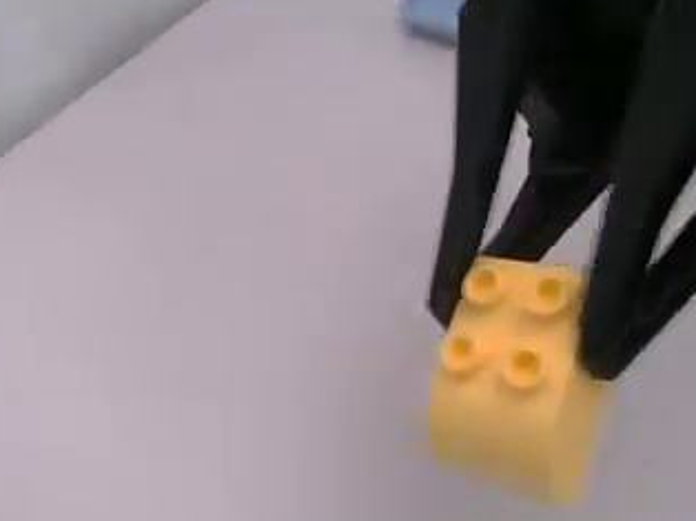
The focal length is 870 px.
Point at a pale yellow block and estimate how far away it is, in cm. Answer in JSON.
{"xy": [515, 415], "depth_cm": 17.5}
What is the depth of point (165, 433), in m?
0.391
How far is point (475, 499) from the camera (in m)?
0.351
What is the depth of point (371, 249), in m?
0.453
